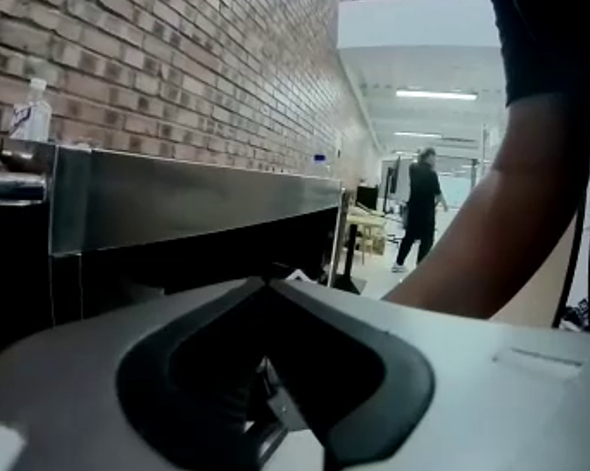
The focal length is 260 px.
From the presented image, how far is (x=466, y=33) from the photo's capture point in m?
1.797

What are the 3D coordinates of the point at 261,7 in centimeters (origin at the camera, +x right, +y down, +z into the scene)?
(-14.4, -110.5, 94.7)

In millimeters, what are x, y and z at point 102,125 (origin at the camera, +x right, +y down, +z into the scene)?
(-485, -251, 506)

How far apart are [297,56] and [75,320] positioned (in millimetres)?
1799

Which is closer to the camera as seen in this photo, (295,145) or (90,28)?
(90,28)

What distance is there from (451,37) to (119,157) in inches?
117.09

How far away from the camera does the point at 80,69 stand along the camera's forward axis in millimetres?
395

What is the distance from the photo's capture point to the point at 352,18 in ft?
6.914

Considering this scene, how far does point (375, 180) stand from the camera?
5.543 metres

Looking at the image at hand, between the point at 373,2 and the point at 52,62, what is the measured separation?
9.806ft

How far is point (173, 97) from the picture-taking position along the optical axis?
0.682 meters

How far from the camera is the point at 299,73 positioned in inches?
60.06

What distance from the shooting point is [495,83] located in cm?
255.6

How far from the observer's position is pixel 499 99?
3010 millimetres

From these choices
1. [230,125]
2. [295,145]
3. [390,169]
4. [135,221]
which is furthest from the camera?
[390,169]

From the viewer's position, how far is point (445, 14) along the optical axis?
1798mm

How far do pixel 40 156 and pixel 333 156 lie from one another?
2.912m

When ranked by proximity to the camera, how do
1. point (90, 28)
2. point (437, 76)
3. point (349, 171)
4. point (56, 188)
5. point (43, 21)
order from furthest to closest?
1. point (349, 171)
2. point (437, 76)
3. point (90, 28)
4. point (43, 21)
5. point (56, 188)

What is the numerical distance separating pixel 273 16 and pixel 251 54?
14.32 inches

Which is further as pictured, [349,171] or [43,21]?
[349,171]

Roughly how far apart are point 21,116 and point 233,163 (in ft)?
2.798

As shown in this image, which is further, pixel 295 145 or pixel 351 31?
pixel 351 31

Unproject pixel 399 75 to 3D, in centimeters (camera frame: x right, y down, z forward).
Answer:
(142.4, -197.6, 284.2)
